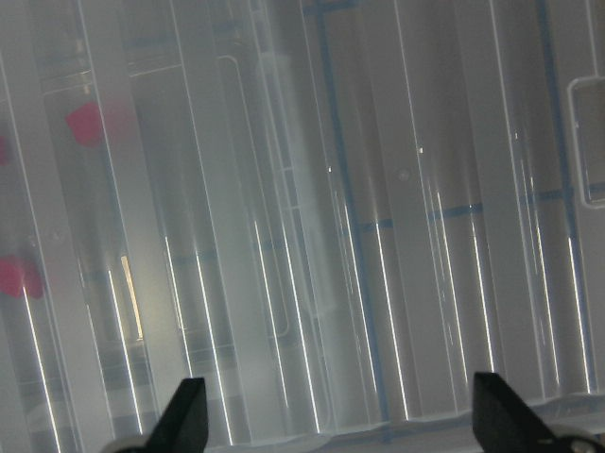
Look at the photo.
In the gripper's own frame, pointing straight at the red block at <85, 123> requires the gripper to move up.
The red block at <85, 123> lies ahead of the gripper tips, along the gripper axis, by 0.324 m.
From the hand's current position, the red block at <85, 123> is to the left.
